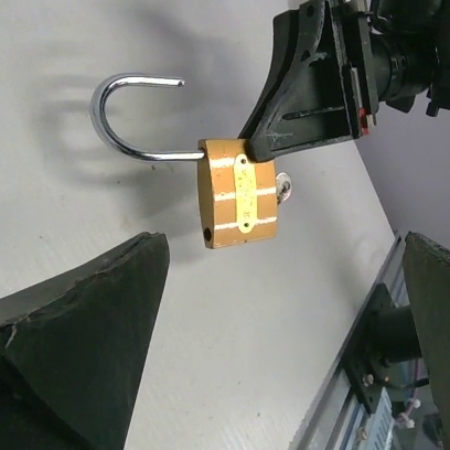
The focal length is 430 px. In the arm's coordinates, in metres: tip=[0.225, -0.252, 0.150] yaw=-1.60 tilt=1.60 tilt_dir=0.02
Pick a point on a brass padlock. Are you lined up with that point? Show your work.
Brass padlock: at (242, 191)
Going straight down, the gripper lands at: (52, 332)
Error right in the picture ≈ 0.047 m
Error up in the picture ≈ 0.093 m
Picture right, in the arm's axes = (cos(yaw), sin(yaw)) = (cos(-1.60), sin(-1.60)) = (-0.029, -1.000)
Picture up, in the arm's axes = (-sin(yaw), cos(yaw)) = (1.000, -0.029)
Move = error right * picture right + error up * picture up = 0.047 * (-0.029, -1.000) + 0.093 * (1.000, -0.029) = (0.092, -0.050) m
Goal = tip + move = (0.225, -0.252) + (0.092, -0.050) = (0.317, -0.302) m
Distance to move = sqrt(0.092^2 + (-0.050)^2) = 0.105 m
Lined up (within 0.02 m)? 0.105 >= 0.02, so no
